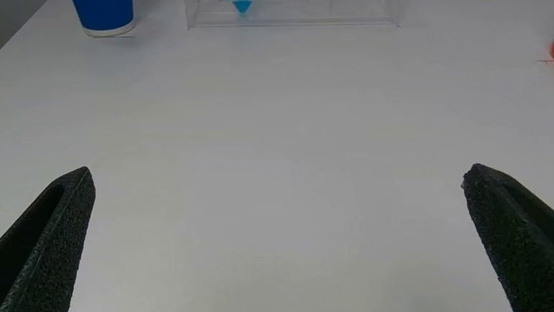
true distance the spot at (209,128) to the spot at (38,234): 29 cm
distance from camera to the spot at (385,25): 53 cm
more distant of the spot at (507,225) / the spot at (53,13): the spot at (53,13)
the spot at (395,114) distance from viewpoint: 39 cm
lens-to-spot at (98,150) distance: 35 cm
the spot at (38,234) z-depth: 9 cm
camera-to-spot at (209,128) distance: 38 cm
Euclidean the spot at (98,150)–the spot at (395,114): 24 cm
